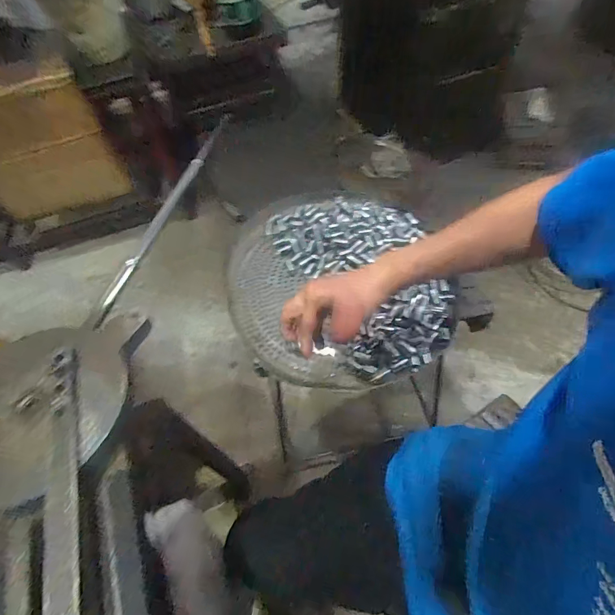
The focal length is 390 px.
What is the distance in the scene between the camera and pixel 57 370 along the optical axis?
0.406m

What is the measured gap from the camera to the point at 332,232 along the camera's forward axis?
27.02 inches

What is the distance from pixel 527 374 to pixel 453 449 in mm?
989

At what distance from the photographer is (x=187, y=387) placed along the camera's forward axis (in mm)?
1403

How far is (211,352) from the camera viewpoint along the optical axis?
1.467 meters

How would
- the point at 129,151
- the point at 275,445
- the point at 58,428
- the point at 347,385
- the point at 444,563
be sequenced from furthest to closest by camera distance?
1. the point at 129,151
2. the point at 275,445
3. the point at 347,385
4. the point at 444,563
5. the point at 58,428

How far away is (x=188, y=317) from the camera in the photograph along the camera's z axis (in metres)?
1.443

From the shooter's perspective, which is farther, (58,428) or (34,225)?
(34,225)

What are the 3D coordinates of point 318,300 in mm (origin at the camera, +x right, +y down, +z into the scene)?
(11, -8, 405)

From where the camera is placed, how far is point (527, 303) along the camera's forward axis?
1418mm

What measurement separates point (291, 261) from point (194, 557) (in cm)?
45.7

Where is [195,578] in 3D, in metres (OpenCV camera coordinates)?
(-0.127, 0.306, 0.442)

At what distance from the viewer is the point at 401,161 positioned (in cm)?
162.0

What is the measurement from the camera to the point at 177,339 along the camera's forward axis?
4.668ft

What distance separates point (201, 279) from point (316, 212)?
95.0 centimetres

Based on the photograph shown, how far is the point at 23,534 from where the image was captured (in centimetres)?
36.8

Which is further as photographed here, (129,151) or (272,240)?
(129,151)

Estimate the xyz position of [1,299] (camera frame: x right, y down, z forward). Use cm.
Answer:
(-127.9, -3.4, 161.6)

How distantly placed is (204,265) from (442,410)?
3.449ft

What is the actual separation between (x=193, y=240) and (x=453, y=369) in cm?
116.5

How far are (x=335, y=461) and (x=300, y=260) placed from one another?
2.483 ft

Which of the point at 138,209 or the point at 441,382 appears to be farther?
the point at 138,209

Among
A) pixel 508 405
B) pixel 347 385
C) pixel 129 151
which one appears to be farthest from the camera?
pixel 129 151
